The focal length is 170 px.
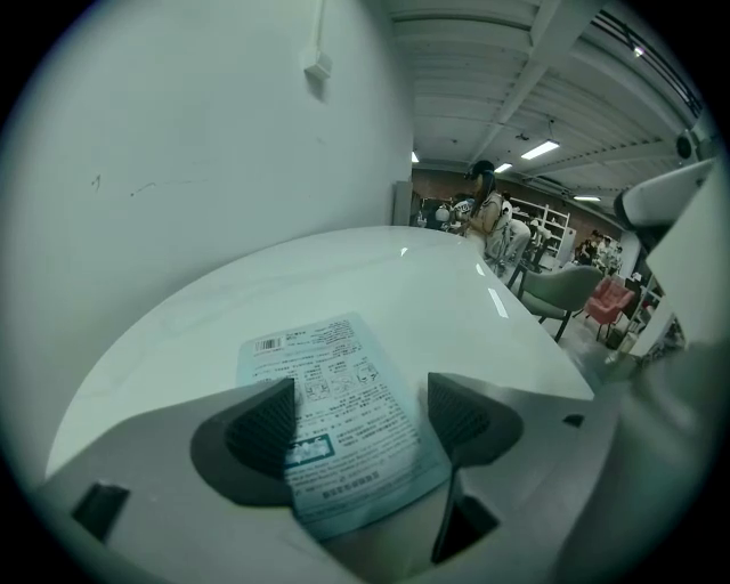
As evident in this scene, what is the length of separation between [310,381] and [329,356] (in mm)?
26

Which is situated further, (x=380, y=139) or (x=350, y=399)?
(x=380, y=139)

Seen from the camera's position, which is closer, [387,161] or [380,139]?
[380,139]

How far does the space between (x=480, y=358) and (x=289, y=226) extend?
1.719 ft

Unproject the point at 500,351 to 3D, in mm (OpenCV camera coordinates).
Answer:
(136, 58, 140)

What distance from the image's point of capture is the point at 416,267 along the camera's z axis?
0.320 meters

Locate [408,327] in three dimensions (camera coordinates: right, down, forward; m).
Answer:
(0.046, 0.035, 0.170)

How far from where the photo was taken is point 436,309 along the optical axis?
0.200 m

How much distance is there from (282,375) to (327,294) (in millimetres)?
122

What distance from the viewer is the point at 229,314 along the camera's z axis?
0.174 m

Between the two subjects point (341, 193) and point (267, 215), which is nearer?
point (267, 215)

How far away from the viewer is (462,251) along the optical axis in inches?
18.39

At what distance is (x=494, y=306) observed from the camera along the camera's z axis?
0.212 m

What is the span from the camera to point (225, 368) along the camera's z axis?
0.368ft

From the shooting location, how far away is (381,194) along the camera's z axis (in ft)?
3.545

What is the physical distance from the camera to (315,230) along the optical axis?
569 millimetres

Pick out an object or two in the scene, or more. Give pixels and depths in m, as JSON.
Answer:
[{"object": "sachet", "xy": [337, 388], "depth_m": 0.109}]

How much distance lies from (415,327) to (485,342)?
0.075 meters
